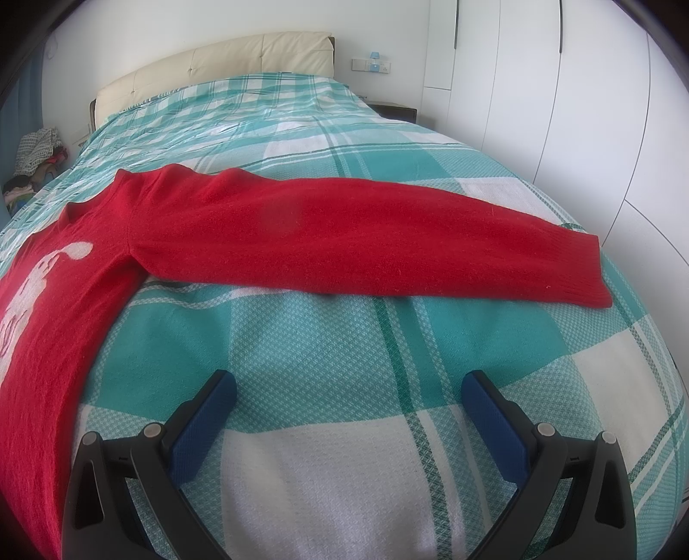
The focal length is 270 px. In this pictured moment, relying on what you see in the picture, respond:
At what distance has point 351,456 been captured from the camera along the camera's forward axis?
81mm

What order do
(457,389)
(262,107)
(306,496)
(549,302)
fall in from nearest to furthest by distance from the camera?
(306,496) → (457,389) → (549,302) → (262,107)

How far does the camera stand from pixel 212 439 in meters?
0.075

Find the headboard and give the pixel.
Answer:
(215, 69)

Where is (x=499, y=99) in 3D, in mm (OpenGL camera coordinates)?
(685, 887, -796)

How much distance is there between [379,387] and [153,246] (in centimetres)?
16.8

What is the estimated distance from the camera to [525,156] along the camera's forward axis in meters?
0.781

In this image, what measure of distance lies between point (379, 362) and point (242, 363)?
0.060 m

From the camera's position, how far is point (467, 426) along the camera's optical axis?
89mm

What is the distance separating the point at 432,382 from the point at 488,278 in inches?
2.63

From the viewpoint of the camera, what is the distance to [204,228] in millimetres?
161

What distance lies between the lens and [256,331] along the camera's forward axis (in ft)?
0.390

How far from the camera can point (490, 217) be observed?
15.7 cm

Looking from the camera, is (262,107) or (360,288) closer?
(360,288)

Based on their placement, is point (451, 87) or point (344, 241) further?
point (451, 87)

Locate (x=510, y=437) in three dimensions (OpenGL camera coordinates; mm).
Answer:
(50, -43, -61)

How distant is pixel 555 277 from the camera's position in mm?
127

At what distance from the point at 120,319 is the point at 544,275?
0.256 m
